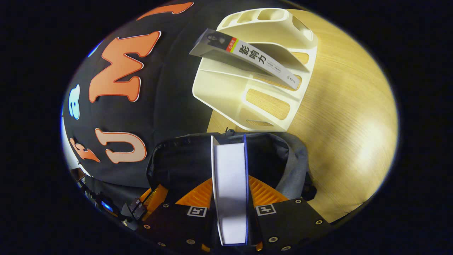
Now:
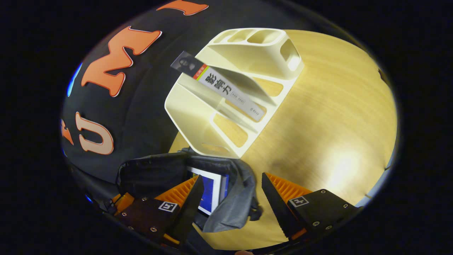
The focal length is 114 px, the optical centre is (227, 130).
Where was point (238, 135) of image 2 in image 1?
[278, 108]
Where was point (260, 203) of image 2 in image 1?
[315, 178]
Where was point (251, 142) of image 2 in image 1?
[295, 112]
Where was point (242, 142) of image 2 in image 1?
[285, 113]
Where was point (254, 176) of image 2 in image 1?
[305, 147]
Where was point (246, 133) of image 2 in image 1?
[286, 104]
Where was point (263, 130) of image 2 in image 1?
[304, 97]
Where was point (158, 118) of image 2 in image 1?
[187, 112]
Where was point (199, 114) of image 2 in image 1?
[232, 96]
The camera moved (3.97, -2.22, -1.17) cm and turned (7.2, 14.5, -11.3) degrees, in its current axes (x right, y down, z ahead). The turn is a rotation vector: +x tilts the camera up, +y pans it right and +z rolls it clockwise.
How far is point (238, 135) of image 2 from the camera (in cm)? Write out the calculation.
In image 1: (278, 108)
Lens distortion: too large to triangulate
Depth ≈ 29.8 cm
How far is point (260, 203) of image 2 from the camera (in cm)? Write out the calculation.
In image 1: (315, 178)
Lens distortion: too large to triangulate
Depth ≈ 19.3 cm
